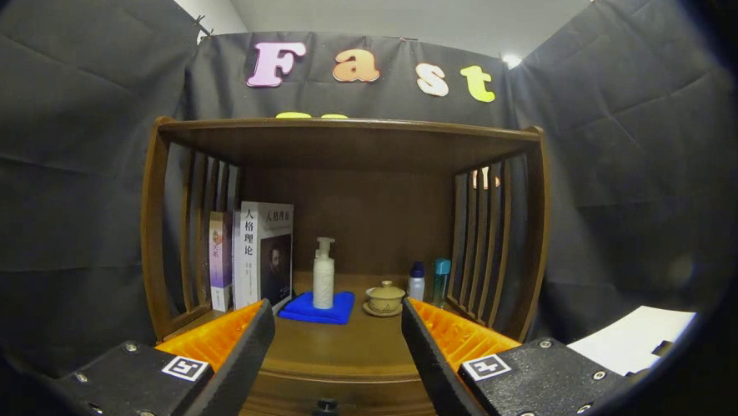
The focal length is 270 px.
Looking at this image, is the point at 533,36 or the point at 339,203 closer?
the point at 339,203

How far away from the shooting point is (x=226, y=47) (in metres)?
1.024

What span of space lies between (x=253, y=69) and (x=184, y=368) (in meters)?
1.400

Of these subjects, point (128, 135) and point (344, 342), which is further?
point (128, 135)

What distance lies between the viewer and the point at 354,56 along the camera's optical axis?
117.0 cm

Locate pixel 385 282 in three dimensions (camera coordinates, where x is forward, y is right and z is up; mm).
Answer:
(557, 38, -180)

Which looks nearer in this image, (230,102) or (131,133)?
(131,133)

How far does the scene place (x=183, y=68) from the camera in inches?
35.76

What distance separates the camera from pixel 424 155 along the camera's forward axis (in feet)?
1.478

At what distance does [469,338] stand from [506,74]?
1748mm

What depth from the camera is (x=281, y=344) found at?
0.383 meters

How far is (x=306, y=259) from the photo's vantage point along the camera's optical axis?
2.077ft

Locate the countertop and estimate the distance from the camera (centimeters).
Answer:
[342,343], 41.1 centimeters

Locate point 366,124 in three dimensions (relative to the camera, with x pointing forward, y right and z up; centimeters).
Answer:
(30.6, -0.1, 11.1)

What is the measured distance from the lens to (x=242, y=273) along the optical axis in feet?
1.404

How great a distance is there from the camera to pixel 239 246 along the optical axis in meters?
0.461

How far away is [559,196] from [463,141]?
97.6 cm

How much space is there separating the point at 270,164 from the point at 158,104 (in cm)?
77.4
